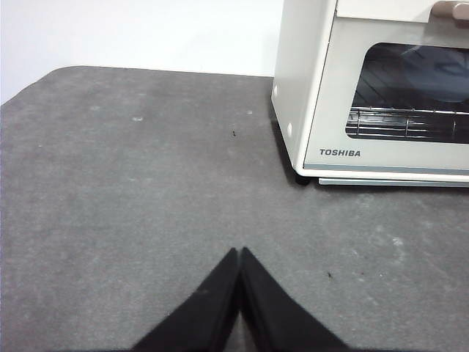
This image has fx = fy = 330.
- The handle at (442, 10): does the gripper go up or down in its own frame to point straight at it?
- up
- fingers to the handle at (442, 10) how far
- approx. 24.4cm
